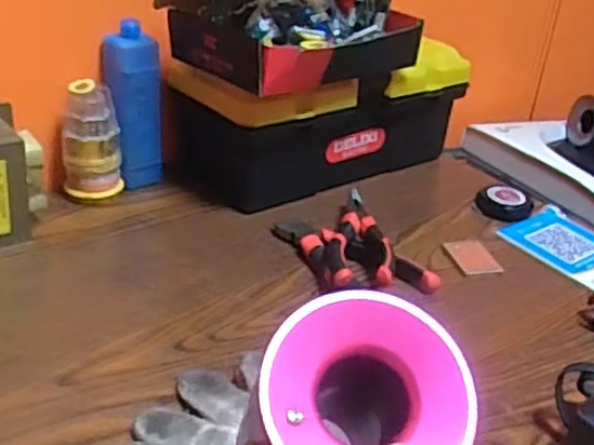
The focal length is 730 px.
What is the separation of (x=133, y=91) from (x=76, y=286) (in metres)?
0.19

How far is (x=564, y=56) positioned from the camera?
1517 millimetres

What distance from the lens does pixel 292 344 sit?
0.26 meters

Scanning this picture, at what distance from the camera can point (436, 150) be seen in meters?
0.83

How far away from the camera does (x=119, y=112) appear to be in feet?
2.19

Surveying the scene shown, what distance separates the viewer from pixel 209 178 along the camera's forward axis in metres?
0.70

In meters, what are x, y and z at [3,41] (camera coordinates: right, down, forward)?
(-0.244, -0.151, 0.618)

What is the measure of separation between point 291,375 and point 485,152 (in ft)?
2.66

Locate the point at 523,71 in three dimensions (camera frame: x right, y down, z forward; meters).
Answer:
(0.359, -0.240, 1.149)

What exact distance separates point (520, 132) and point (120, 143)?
24.12 inches

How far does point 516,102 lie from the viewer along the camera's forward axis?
1.18m

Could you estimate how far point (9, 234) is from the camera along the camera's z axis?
608 millimetres

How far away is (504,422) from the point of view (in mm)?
487

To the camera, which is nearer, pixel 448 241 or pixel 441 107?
pixel 448 241

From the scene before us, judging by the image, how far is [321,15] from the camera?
0.68 m

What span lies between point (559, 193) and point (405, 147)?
0.818ft

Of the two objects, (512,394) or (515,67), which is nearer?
(512,394)

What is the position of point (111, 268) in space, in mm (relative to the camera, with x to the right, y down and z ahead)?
(-151, 38, 603)

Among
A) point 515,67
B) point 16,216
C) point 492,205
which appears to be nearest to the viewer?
point 16,216

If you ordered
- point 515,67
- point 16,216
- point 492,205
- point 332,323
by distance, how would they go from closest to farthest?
point 332,323
point 16,216
point 492,205
point 515,67

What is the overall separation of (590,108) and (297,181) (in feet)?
1.92

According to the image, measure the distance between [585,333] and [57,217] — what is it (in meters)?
0.46
